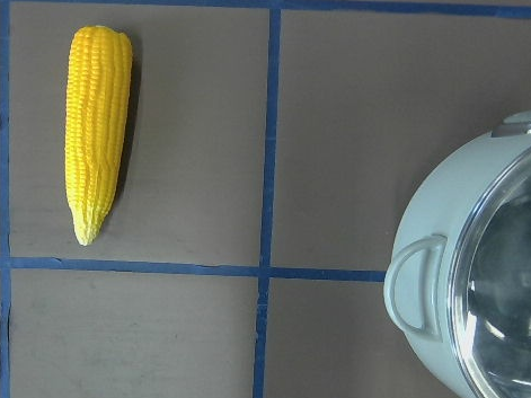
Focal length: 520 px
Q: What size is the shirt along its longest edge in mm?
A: No shirt visible
Q: How wide is the corn, so I know how far to open the claw in mm?
A: ~51 mm
